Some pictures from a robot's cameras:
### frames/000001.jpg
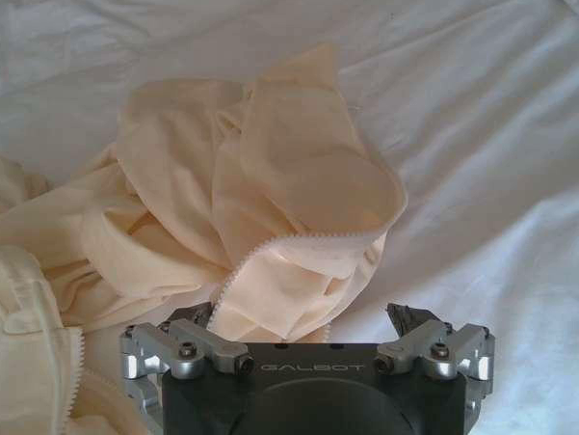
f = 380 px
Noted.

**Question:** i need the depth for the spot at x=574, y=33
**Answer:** 36.4 centimeters.

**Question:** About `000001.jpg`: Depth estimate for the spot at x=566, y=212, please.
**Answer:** 28.1 centimeters.

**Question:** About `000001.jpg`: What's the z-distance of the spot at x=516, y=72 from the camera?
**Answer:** 36.0 centimeters.

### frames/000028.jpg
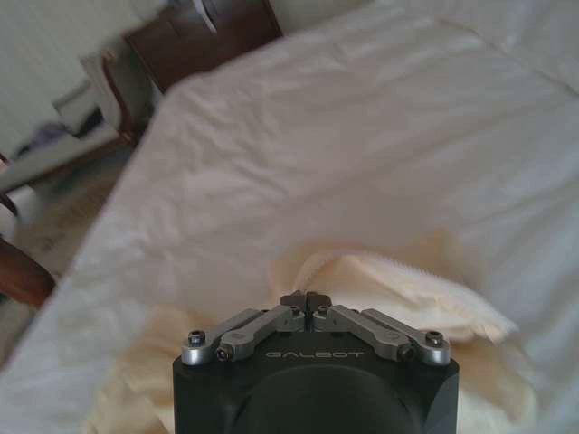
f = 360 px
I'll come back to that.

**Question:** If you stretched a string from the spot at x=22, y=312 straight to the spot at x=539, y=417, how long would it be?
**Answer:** 245.5 centimeters.

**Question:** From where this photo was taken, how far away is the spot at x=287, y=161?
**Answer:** 74.7 centimeters.

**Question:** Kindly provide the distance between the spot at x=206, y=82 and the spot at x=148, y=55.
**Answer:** 171.8 centimeters.

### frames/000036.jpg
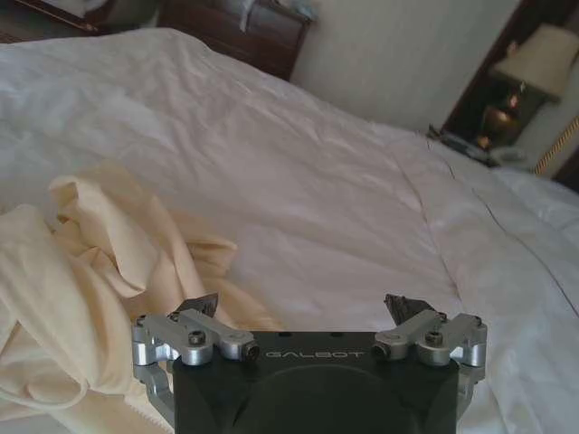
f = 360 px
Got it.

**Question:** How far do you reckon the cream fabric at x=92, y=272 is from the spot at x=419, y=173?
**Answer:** 96.5 centimeters.

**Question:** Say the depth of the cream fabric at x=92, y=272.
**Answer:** 27.2 centimeters.

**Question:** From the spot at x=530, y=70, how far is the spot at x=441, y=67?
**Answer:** 140.9 centimeters.

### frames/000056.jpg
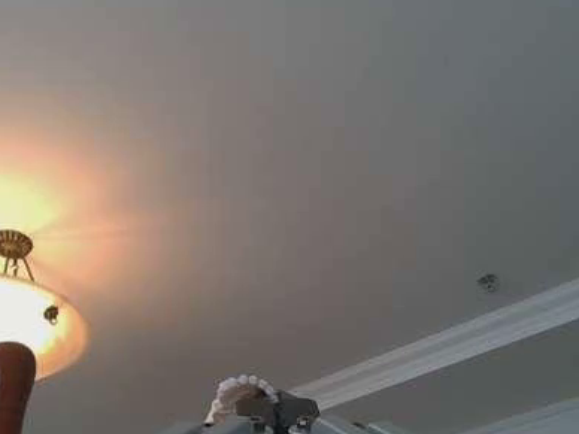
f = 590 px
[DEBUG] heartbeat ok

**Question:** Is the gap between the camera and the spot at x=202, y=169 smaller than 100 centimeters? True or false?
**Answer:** False.

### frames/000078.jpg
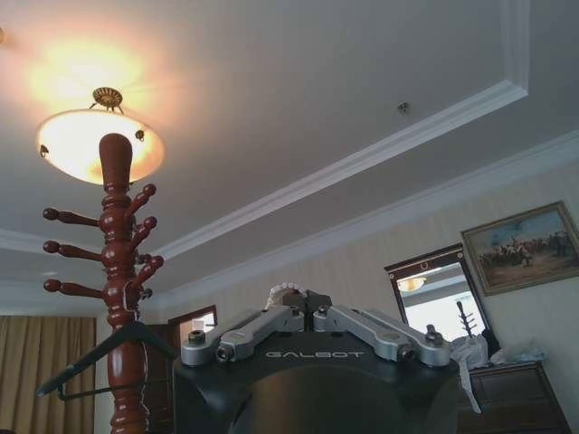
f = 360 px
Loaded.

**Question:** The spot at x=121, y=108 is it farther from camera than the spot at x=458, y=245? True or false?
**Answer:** False.

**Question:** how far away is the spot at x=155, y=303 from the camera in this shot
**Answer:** 533.1 centimeters.

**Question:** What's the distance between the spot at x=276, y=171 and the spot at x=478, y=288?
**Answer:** 203.9 centimeters.

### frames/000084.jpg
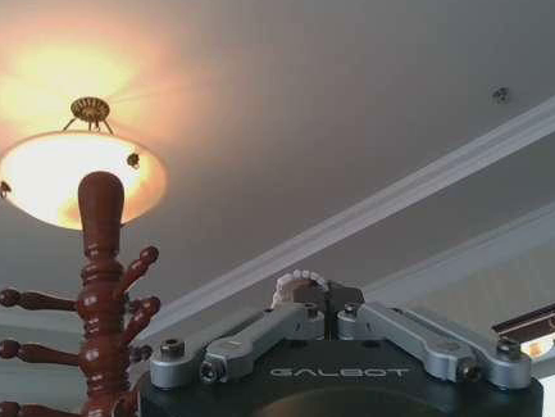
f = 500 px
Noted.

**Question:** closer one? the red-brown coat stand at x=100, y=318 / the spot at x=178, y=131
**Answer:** The red-brown coat stand at x=100, y=318.

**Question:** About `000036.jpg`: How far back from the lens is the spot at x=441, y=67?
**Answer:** 325.3 centimeters.

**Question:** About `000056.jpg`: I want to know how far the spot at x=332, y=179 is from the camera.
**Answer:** 194.0 centimeters.

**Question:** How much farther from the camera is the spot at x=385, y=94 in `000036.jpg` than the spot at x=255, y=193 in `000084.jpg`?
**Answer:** 62.6 centimeters.

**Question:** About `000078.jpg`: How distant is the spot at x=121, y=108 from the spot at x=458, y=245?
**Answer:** 293.0 centimeters.

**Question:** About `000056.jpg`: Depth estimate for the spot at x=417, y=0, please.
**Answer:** 152.7 centimeters.

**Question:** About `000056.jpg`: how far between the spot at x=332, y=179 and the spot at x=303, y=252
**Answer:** 37.2 centimeters.

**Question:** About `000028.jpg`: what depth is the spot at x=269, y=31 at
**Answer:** 284.4 centimeters.

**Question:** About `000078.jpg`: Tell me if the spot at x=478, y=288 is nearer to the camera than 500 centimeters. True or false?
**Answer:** True.

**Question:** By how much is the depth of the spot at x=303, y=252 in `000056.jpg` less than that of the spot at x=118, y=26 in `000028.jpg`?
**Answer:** 96.4 centimeters.

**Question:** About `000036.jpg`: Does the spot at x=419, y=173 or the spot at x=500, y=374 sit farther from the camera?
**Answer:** The spot at x=419, y=173.

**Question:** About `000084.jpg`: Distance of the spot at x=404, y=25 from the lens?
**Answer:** 189.2 centimeters.

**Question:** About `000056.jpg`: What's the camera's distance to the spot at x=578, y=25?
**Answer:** 164.9 centimeters.

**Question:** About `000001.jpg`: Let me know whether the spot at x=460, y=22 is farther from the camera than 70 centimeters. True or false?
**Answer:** False.

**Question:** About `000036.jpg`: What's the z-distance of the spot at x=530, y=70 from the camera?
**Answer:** 197.0 centimeters.

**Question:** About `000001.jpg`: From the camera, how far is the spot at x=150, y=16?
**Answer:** 58.4 centimeters.

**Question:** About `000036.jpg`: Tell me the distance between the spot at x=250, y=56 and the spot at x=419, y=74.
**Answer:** 159.7 centimeters.

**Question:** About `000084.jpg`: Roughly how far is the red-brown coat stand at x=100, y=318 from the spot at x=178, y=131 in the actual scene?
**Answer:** 147.3 centimeters.

